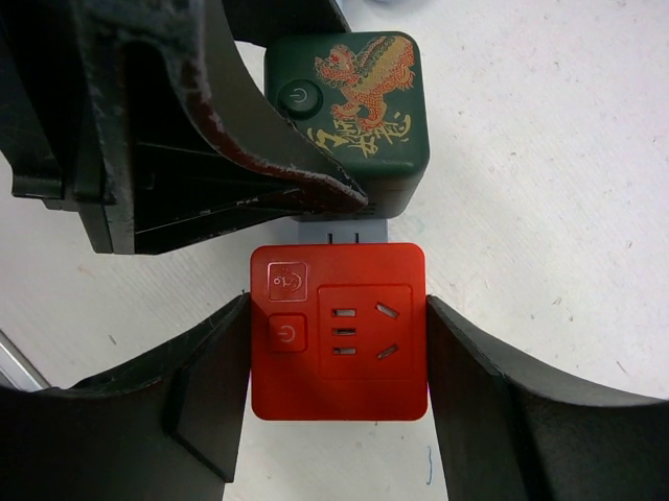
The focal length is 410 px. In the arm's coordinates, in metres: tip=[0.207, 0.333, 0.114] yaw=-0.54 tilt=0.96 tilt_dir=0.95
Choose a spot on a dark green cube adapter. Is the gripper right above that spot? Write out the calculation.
Dark green cube adapter: pixel (349, 88)
Where the gripper would land: (339, 306)
Offset right in the picture ≈ 0.002 m
Offset up in the picture ≈ 0.073 m
Picture right, in the arm's axes = (cos(yaw), sin(yaw)) = (cos(-0.54), sin(-0.54)) = (0.858, -0.514)
Picture up, in the arm's axes = (-sin(yaw), cos(yaw)) = (0.514, 0.858)
Move = offset right × picture right + offset up × picture up = 0.002 × (0.858, -0.514) + 0.073 × (0.514, 0.858) = (0.039, 0.062) m
Goal = tip + move = (0.207, 0.333) + (0.039, 0.062) = (0.246, 0.395) m
Length of the move = √(0.039² + 0.062²) = 0.073 m
Lined up (within 0.02 m)? 0.073 ≥ 0.02, so no
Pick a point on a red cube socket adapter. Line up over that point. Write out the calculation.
Red cube socket adapter: pixel (340, 350)
Where the gripper would land: (339, 306)
Offset right in the picture ≈ -0.001 m
Offset up in the picture ≈ -0.014 m
Picture right, in the arm's axes = (cos(yaw), sin(yaw)) = (cos(-0.54), sin(-0.54)) = (0.858, -0.514)
Picture up, in the arm's axes = (-sin(yaw), cos(yaw)) = (0.514, 0.858)
Move = offset right × picture right + offset up × picture up = -0.001 × (0.858, -0.514) + (-0.014) × (0.514, 0.858) = (-0.008, -0.011) m
Goal = tip + move = (0.207, 0.333) + (-0.008, -0.011) = (0.199, 0.322) m
Length of the move = √((-0.008)² + (-0.011)²) = 0.014 m
Lined up to begin with (within 0.02 m)? 0.014 < 0.02, so yes
